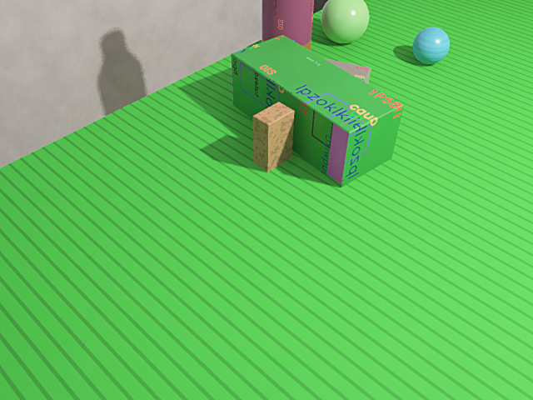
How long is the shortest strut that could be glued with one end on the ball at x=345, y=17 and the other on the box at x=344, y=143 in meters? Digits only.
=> 0.099
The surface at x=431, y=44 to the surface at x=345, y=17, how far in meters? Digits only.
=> 0.100
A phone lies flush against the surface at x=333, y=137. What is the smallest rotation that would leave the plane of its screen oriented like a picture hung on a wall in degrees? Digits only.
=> 0
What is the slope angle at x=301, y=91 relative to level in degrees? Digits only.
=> 0
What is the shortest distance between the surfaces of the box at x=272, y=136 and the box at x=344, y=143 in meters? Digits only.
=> 0.007
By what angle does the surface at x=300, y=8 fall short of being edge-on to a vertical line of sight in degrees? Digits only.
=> 0
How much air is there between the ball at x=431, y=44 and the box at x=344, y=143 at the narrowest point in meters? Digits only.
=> 0.145
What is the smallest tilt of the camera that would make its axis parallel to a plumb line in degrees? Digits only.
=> 46
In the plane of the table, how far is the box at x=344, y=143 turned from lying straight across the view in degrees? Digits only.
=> 52
